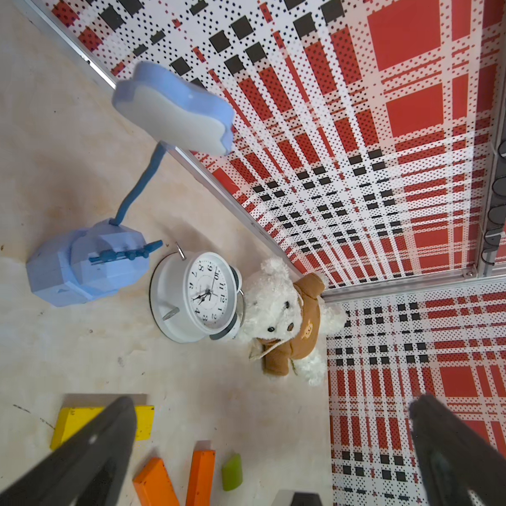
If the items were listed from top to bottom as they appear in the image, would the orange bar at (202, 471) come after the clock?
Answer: Yes
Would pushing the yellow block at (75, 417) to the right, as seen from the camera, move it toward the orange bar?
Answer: Yes
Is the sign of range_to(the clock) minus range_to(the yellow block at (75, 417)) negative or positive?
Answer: Positive
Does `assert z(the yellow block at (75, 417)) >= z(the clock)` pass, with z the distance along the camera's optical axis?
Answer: No
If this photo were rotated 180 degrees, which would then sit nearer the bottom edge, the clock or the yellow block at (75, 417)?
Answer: The clock
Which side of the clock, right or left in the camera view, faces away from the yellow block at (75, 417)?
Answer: Right
